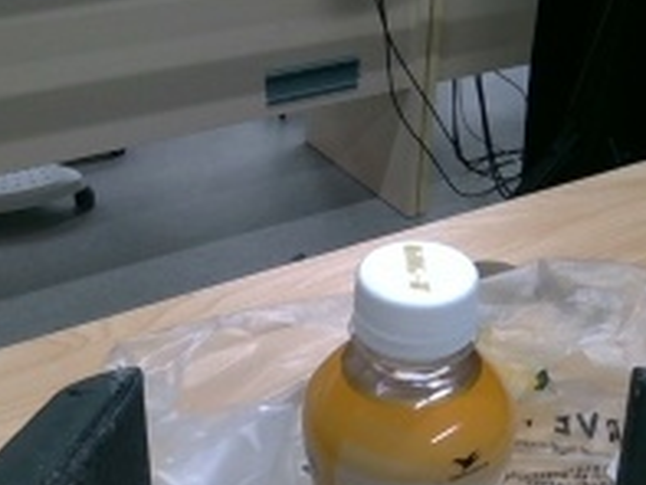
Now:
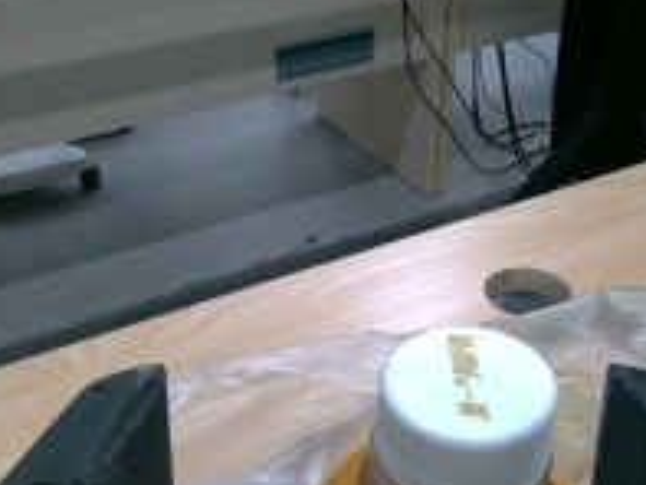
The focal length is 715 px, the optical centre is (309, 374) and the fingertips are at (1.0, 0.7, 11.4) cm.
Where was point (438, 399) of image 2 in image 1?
[396, 281]
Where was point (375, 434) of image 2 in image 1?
[353, 316]
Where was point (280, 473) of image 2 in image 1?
[278, 404]
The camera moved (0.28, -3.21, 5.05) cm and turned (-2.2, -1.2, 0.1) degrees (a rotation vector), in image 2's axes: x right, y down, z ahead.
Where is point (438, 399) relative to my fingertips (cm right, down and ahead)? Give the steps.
Same point in image 1: (396, 281)
Lens distortion: small
Without the rotation = (396, 281) rotated by (2.2, 1.2, -0.1) degrees = (412, 252)
Disparity in y = 252 − 399 = -147 px
Pixels from centre = 252 − 374 = -122 px
Depth = (focal length × move down − pixels from centre × move ahead) / disparity = (715 × (-3.21) − (-122) × 5.05) / (-147) = (-2295.15 − (-616.1)) / (-147) = -1679.05 / (-147) = 11.4 cm
Right of the camera = (x − centre x) × depth / focal length = (438 − 309) × 11.4 / 715 = 2.1 cm
Down from the camera = (y − centre y) × depth / focal length = (399 − 374) × 11.4 / 715 = 0.4 cm
From the fingertips = (right, down, depth) − fingertips = (2.1, 0.4, 11.4) − (1.0, 0.7, 11.4) = (1.1, -0.3, 0.0) cm
Would the fingertips close on that exact spot? yes
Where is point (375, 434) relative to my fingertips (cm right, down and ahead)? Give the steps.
Same point in image 1: (353, 316)
Lens distortion: small
Without the rotation = (353, 316) rotated by (2.2, 1.2, -0.1) degrees = (368, 288)
Disparity in y = 288 − 434 = -146 px
Pixels from centre = 288 − 374 = -86 px
Depth = (focal length × move down − pixels from centre × move ahead) / disparity = (715 × (-3.21) − (-86) × 5.05) / (-146) = (-2295.15 − (-434.3)) / (-146) = -1860.85 / (-146) = 12.7 cm
Right of the camera = (x − centre x) × depth / focal length = (375 − 309) × 12.7 / 715 = 1.2 cm
Down from the camera = (y − centre y) × depth / focal length = (434 − 374) × 12.7 / 715 = 1.1 cm
From the fingertips = (right, down, depth) − fingertips = (1.2, 1.1, 12.7) − (1.0, 0.7, 11.4) = (0.2, 0.4, 1.3) cm
Would the fingertips close on that exact spot? maybe
